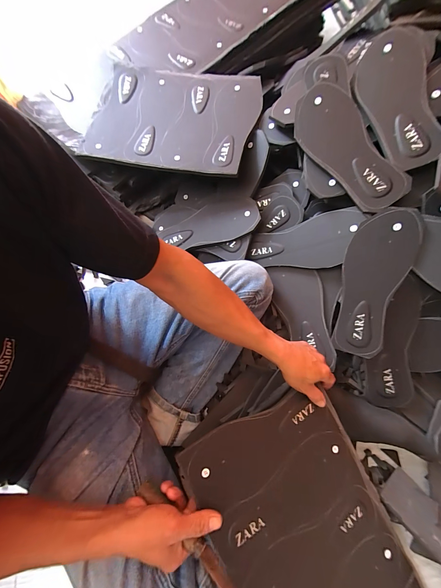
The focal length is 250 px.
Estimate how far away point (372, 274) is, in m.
0.416
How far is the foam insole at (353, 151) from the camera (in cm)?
42.2
